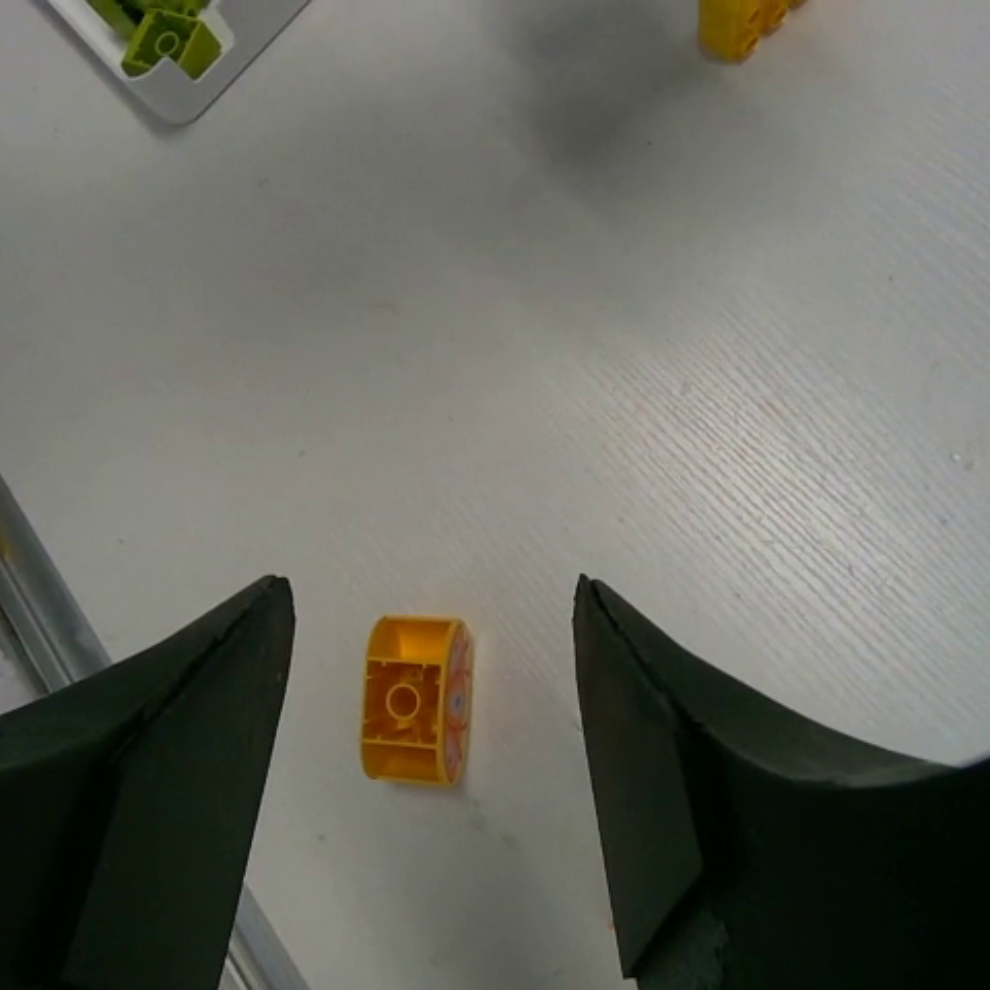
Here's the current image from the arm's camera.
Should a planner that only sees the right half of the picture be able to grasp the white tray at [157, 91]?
no
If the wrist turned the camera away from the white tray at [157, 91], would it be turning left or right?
right
